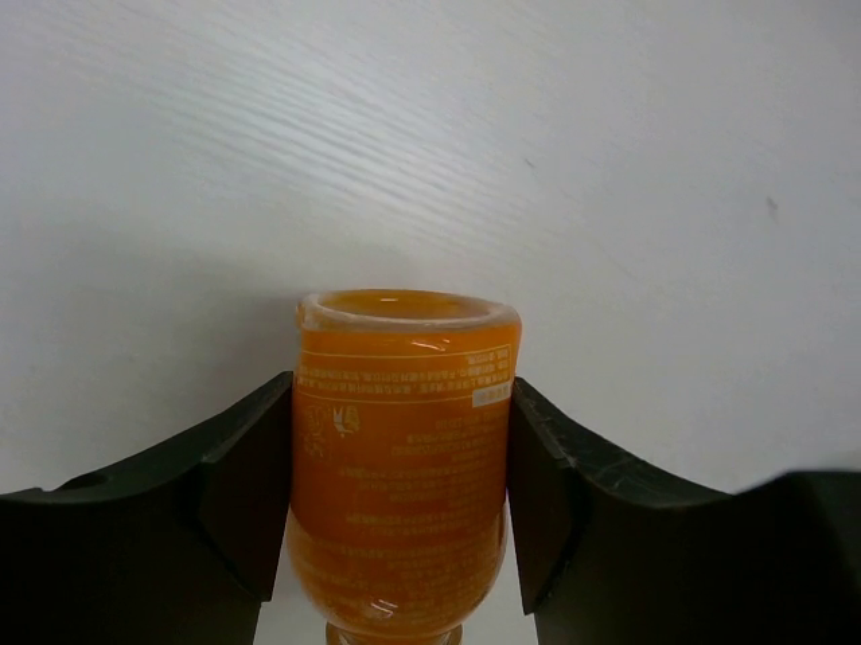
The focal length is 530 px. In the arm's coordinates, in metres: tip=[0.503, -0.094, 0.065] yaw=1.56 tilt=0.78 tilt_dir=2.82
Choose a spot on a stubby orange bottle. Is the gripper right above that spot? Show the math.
Stubby orange bottle: pixel (401, 470)
Going straight down, the gripper lands at: (401, 386)
Offset right in the image ≈ -0.010 m
Offset up in the image ≈ -0.007 m
Image right, in the arm's axes = (cos(yaw), sin(yaw)) = (cos(1.56), sin(1.56)) = (0.011, 1.000)
Image up, in the arm's axes = (-sin(yaw), cos(yaw)) = (-1.000, 0.011)
Move = offset right × image right + offset up × image up = -0.010 × (0.011, 1.000) + (-0.007) × (-1.000, 0.011) = (0.007, -0.010) m
Goal = tip + move = (0.503, -0.094) + (0.007, -0.010) = (0.510, -0.104) m
Distance to move = √(0.007² + (-0.010)²) = 0.012 m
Lined up (within 0.02 m)? 0.012 < 0.02, so yes
